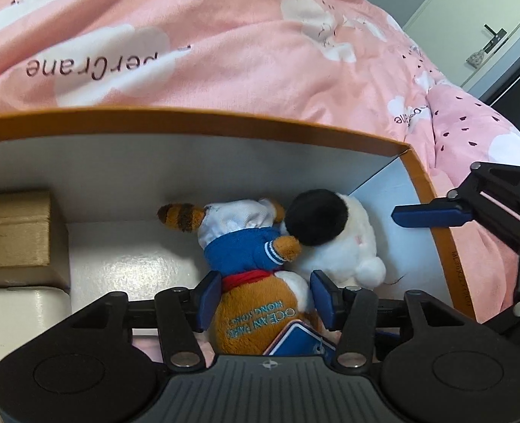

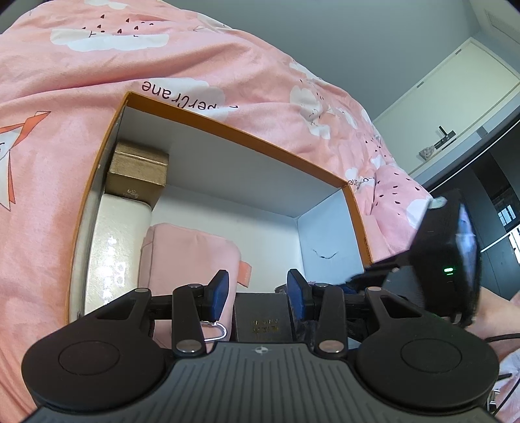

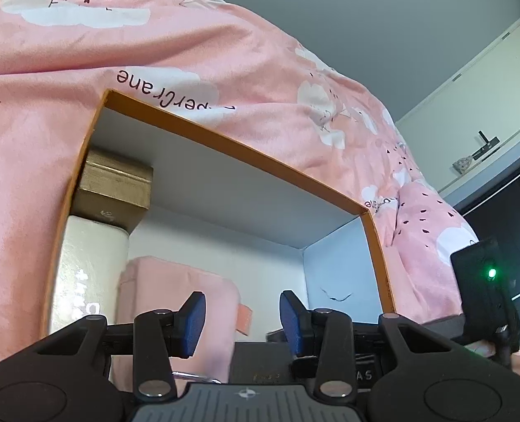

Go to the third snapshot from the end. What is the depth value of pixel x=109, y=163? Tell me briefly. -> That's 13.0 cm.
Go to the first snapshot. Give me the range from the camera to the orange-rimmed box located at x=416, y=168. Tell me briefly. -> Approximately 18.3 cm.
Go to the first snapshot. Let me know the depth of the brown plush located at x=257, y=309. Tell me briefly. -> That's 13.4 cm.
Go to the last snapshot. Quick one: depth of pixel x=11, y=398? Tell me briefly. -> 4.0 cm, roughly.
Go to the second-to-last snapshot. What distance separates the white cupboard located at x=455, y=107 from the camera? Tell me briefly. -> The camera is 154.8 cm from the white cupboard located at x=455, y=107.
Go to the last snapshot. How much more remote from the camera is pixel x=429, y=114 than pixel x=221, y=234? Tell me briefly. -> I'd say 187.9 cm.
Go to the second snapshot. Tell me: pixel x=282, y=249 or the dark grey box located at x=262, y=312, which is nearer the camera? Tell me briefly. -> It's the dark grey box located at x=262, y=312.
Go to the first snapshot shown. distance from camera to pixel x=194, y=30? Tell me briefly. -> About 25.8 cm from the camera.
